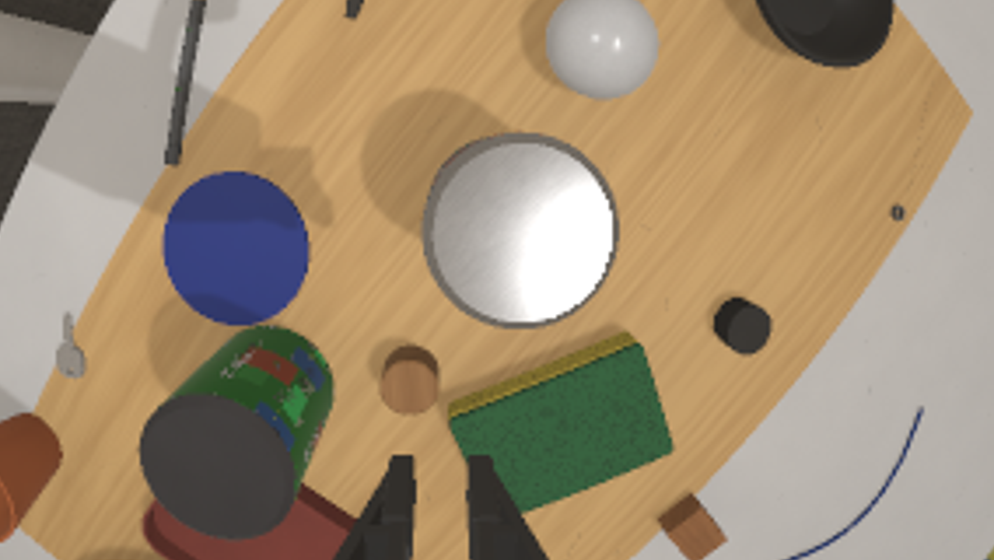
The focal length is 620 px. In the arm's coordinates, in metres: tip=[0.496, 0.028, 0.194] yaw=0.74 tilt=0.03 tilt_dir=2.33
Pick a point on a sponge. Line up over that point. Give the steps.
Sponge: at (568, 421)
Going straight down, the gripper lands at: (441, 287)
Gap right in the picture: about 0.068 m
Gap up in the picture: about -0.069 m
Picture right, in the arm's axes = (cos(yaw), sin(yaw)) = (cos(0.74), sin(0.74)) = (0.738, 0.674)
Picture up, in the arm's axes = (-sin(yaw), cos(yaw)) = (-0.674, 0.738)
Move = gap right * picture right + gap up * picture up = 0.068 * (0.738, 0.674) + (-0.069) * (-0.674, 0.738) = (0.097, -0.005) m
Goal = tip + move = (0.496, 0.028) + (0.097, -0.005) = (0.593, 0.023) m
Distance to move = sqrt(0.097^2 + (-0.005)^2) = 0.097 m
Lined up before moving (within 0.02 m)? 0.097 >= 0.02, so no
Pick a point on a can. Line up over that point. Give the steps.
Can: at (519, 229)
Going straight down, the gripper lands at: (441, 287)
Gap right in the picture: about 0.028 m
Gap up in the picture: about 0.047 m
Picture right, in the arm's axes = (cos(yaw), sin(yaw)) = (cos(0.74), sin(0.74)) = (0.738, 0.674)
Picture up, in the arm's axes = (-sin(yaw), cos(yaw)) = (-0.674, 0.738)
Move = gap right * picture right + gap up * picture up = 0.028 * (0.738, 0.674) + 0.047 * (-0.674, 0.738) = (-0.011, 0.054) m
Goal = tip + move = (0.496, 0.028) + (-0.011, 0.054) = (0.485, 0.082) m
Distance to move = sqrt((-0.011)^2 + 0.054^2) = 0.055 m
Lined up before moving (within 0.02 m)? 0.055 >= 0.02, so no
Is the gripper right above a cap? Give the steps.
Cap: at (743, 327)
Going straight down, the gripper lands at: (441, 287)
Gap right in the picture: about 0.171 m
Gap up in the picture: about -0.020 m
Picture right, in the arm's axes = (cos(yaw), sin(yaw)) = (cos(0.74), sin(0.74)) = (0.738, 0.674)
Picture up, in the arm's axes = (-sin(yaw), cos(yaw)) = (-0.674, 0.738)
Move = gap right * picture right + gap up * picture up = 0.171 * (0.738, 0.674) + (-0.020) * (-0.674, 0.738) = (0.140, 0.100) m
Goal = tip + move = (0.496, 0.028) + (0.140, 0.100) = (0.636, 0.128) m
Distance to move = sqrt(0.140^2 + 0.100^2) = 0.172 m
Lined up (within 0.02 m)? 0.172 >= 0.02, so no
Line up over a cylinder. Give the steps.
Cylinder: at (411, 379)
Going straight down, the gripper lands at: (441, 287)
Gap right in the picture: about -0.016 m
Gap up in the picture: about -0.043 m
Picture right, in the arm's axes = (cos(yaw), sin(yaw)) = (cos(0.74), sin(0.74)) = (0.738, 0.674)
Picture up, in the arm's axes = (-sin(yaw), cos(yaw)) = (-0.674, 0.738)
Move = gap right * picture right + gap up * picture up = -0.016 * (0.738, 0.674) + (-0.043) * (-0.674, 0.738) = (0.017, -0.043) m
Goal = tip + move = (0.496, 0.028) + (0.017, -0.043) = (0.513, -0.015) m
Distance to move = sqrt(0.017^2 + (-0.043)^2) = 0.046 m
Lined up before moving (within 0.02 m)? 0.046 >= 0.02, so no
